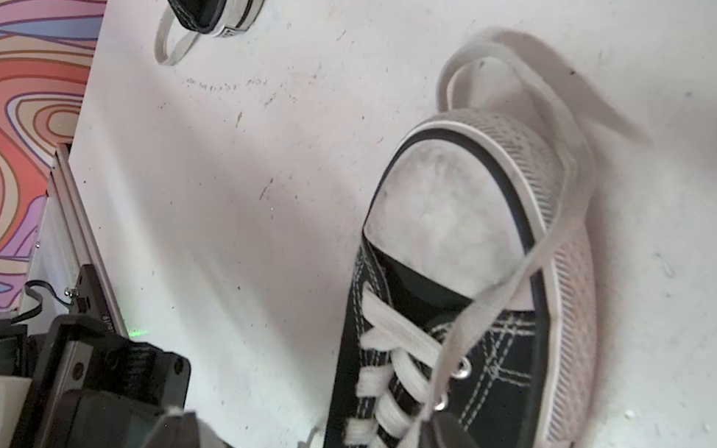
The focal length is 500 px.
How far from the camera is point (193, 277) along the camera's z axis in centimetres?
35.9

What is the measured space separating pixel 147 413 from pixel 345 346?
0.08 metres

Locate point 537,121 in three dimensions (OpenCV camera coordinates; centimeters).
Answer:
(6.4, -3.5, 18.2)

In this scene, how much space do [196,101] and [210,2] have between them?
91 millimetres

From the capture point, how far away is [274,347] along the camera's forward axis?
29.1cm

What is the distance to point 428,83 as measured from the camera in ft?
0.70

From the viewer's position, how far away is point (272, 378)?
292mm

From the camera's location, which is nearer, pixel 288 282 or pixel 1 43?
pixel 288 282

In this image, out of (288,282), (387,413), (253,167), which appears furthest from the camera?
(253,167)

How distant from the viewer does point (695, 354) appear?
0.15 metres

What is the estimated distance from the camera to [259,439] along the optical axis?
30.0 centimetres

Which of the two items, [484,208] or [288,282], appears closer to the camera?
[484,208]

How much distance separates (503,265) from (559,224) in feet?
0.07

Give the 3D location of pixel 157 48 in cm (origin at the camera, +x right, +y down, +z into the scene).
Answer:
(-17.4, -14.1, 40.0)

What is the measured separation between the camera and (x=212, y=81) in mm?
346

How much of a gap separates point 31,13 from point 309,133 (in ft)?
1.52

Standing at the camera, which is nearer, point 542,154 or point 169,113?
point 542,154

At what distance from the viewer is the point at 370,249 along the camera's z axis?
188 millimetres

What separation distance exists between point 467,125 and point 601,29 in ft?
0.18

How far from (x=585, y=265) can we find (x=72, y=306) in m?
0.50

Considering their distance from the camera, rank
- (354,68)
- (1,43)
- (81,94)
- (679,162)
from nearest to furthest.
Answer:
(679,162) → (354,68) → (1,43) → (81,94)

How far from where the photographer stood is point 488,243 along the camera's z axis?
160mm

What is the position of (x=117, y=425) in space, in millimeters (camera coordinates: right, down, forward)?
(-85, 65, 175)
